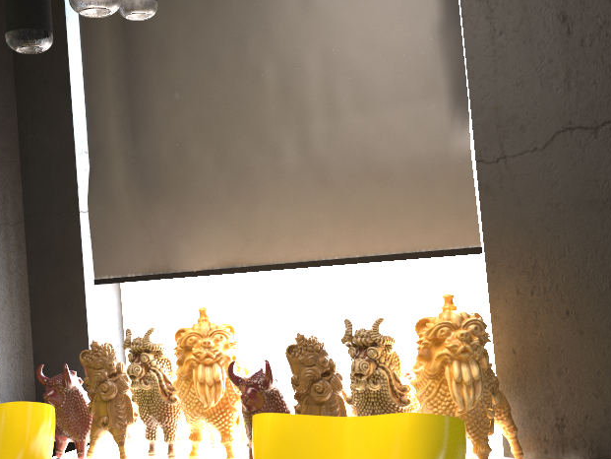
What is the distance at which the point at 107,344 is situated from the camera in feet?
12.9

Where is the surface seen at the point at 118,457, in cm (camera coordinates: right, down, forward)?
(-84, 102, 391)

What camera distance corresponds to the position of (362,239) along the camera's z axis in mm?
3886

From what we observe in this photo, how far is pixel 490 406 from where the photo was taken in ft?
9.89

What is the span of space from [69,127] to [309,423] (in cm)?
281

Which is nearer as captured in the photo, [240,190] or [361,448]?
[361,448]

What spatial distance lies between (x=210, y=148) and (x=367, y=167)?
872 mm

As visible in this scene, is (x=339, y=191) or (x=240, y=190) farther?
(x=240, y=190)

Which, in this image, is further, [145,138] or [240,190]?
[145,138]

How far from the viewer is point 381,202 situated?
3.83m

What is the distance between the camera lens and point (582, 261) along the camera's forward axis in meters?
3.19

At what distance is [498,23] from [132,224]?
218 centimetres

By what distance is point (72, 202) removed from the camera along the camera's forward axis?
4777mm

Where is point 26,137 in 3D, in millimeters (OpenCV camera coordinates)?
(-1596, -526, 4953)

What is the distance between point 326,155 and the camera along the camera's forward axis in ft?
13.0

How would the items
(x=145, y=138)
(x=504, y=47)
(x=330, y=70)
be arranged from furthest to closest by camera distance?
(x=145, y=138) > (x=330, y=70) > (x=504, y=47)

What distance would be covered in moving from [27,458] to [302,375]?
1.09 m

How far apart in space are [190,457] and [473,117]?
5.92 feet

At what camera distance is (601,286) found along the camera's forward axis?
10.4 feet

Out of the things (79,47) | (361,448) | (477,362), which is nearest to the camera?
(361,448)

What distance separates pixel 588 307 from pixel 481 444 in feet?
2.13

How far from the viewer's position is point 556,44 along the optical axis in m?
3.23

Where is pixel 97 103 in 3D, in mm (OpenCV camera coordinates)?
(-1121, -678, 4679)
